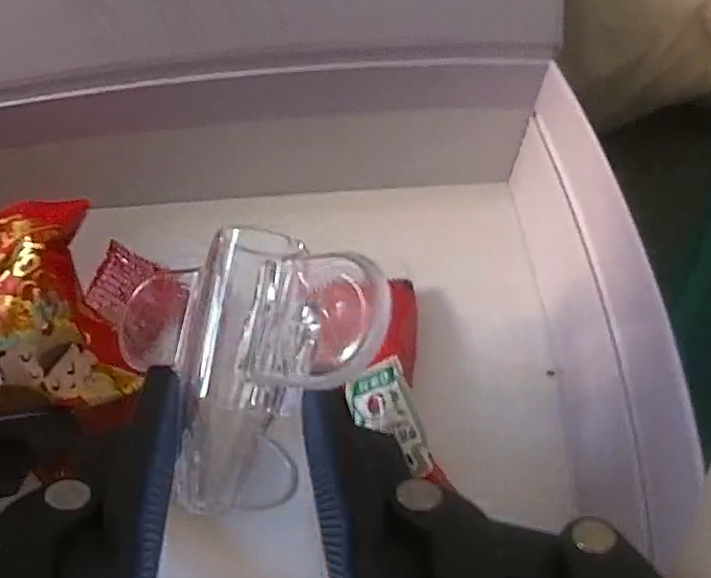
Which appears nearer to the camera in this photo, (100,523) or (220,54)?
(100,523)

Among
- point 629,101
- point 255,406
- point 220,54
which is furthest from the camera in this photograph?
point 629,101

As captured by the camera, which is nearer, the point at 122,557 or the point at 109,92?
the point at 122,557

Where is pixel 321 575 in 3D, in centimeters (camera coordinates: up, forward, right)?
(-7.4, 13.9, -0.6)

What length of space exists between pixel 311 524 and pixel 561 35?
149mm

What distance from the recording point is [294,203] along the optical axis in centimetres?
19.1

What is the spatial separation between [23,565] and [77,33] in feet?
0.433

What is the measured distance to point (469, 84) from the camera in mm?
159

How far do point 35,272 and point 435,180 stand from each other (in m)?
0.128

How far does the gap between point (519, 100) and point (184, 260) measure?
11.5cm

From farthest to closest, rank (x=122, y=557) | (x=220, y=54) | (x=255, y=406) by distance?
(x=220, y=54), (x=255, y=406), (x=122, y=557)

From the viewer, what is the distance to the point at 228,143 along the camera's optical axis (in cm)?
16.9

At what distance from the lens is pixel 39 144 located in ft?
0.515

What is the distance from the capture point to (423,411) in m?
0.162

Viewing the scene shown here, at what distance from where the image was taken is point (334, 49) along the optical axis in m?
0.146

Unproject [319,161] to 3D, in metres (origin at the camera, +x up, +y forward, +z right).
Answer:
(0.040, 0.180, -0.011)

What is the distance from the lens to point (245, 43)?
0.466ft

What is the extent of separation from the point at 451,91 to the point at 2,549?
0.500 ft

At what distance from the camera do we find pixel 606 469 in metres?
0.137

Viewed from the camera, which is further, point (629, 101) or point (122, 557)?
point (629, 101)

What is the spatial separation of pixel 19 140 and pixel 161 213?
54 mm

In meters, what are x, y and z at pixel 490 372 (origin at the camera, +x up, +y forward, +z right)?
(-0.024, 0.168, 0.040)

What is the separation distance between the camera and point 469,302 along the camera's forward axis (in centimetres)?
17.8
